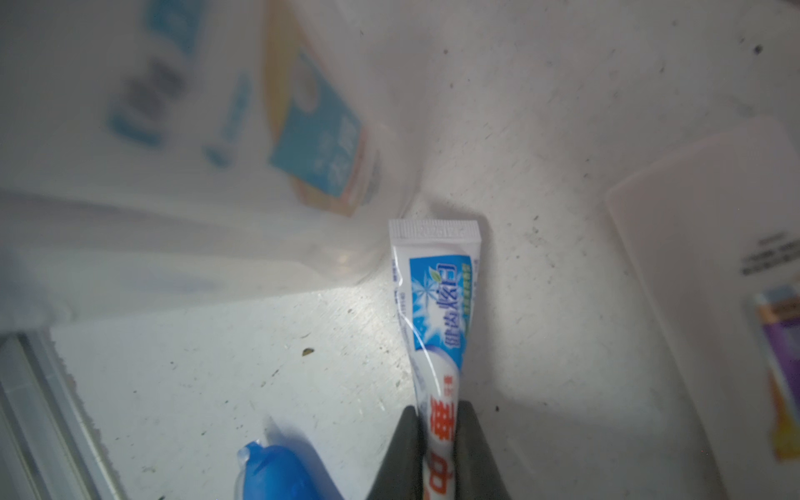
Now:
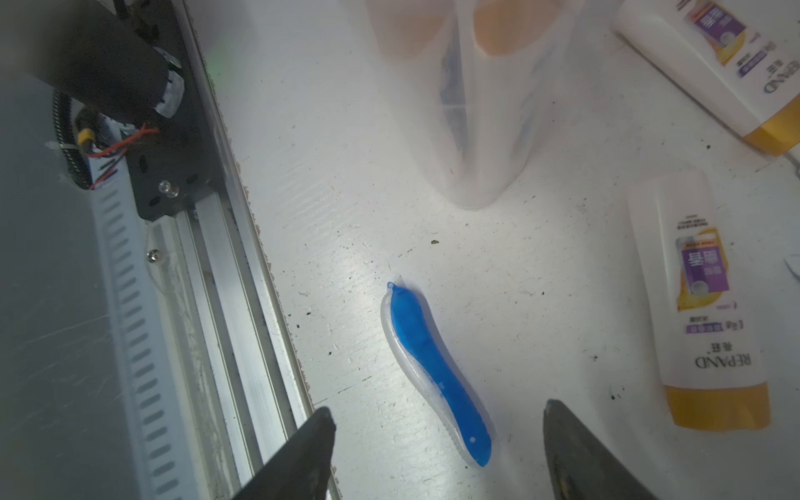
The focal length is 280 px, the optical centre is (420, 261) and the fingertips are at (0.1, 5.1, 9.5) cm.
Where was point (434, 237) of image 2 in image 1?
[306, 343]
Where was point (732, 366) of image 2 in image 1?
out of view
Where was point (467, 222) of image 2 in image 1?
[350, 306]
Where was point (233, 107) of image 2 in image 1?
out of view
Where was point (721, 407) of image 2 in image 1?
out of view
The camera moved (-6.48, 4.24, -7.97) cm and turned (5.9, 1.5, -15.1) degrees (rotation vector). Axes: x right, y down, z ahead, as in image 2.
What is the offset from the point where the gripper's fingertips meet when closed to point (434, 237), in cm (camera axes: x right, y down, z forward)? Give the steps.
Same point in image 1: (306, 343)
Lens distortion: small
Without the rotation = (306, 343) rotated by (-5.9, -1.5, 15.1) degrees = (272, 341)
Parallax in x = 272 - 434 = -162 px
Pixels from centre = 272 - 420 = -148 px
Depth = (focal length * move right - pixels from centre * move ahead) / parallax = (280 * (-6.48) - (-148) * (-7.97)) / (-162) = (-1814.4 - 1179.56) / (-162) = -2993.96 / (-162) = 18.5 cm
Right of the camera = (x - centre x) * depth / focal length = (434 - 420) * 18.5 / 280 = 0.9 cm
Down from the camera = (y - centre y) * depth / focal length = (237 - 261) * 18.5 / 280 = -1.6 cm
Offset = (right, down, depth) - fingertips = (0.9, -1.6, 18.5) - (0.1, 5.1, 9.5) = (0.8, -6.7, 9.0) cm
Would closing now pinch that exact spot? no
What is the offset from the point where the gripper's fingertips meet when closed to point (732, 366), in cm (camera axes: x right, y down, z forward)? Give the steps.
Same point in image 1: out of view, so can't triangulate
Depth by eye: about 12.8 cm
Right of the camera: about 14.4 cm
Down from the camera: about 4.5 cm
Offset = (right, down, depth) - fingertips = (14.4, 4.5, 12.8) - (0.1, 5.1, 9.5) = (14.3, -0.6, 3.3) cm
Would closing now pinch that exact spot? no
